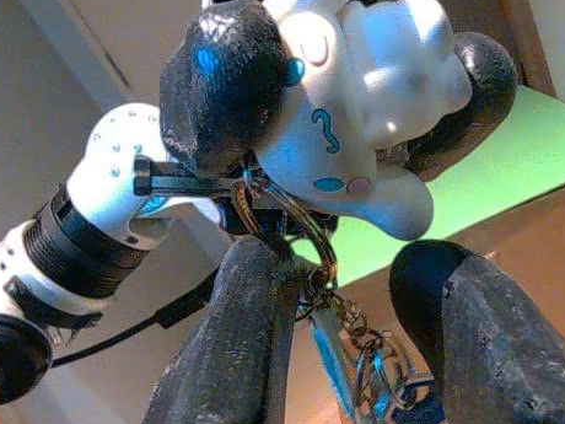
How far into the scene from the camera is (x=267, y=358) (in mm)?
63

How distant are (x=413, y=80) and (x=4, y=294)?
0.24 metres

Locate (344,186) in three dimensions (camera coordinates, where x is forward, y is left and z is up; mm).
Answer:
(92, -12, 5)

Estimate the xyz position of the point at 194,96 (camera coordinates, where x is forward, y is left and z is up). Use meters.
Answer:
(0.076, 0.013, 0.017)

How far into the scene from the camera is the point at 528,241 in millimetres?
745

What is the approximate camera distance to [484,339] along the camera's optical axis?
6.7cm

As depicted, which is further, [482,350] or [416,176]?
[416,176]

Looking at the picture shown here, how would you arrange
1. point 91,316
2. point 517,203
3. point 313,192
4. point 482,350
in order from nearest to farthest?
point 482,350
point 313,192
point 91,316
point 517,203

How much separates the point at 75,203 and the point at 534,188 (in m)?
0.69

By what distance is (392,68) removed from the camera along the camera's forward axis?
0.08 m

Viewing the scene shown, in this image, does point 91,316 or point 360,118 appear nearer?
point 360,118

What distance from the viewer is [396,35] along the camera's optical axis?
8.4cm

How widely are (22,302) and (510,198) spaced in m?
0.68

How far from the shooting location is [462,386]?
2.86 inches

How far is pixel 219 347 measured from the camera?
0.06m

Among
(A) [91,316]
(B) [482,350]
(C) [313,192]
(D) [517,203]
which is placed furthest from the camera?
(D) [517,203]

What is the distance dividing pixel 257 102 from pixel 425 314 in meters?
0.05

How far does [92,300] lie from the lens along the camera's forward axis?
0.27m

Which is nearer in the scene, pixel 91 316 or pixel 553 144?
pixel 91 316

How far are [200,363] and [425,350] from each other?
4.4cm

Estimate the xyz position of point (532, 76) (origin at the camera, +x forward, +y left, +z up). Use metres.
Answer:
(0.925, -0.485, 0.262)

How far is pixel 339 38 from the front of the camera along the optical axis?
0.08 meters
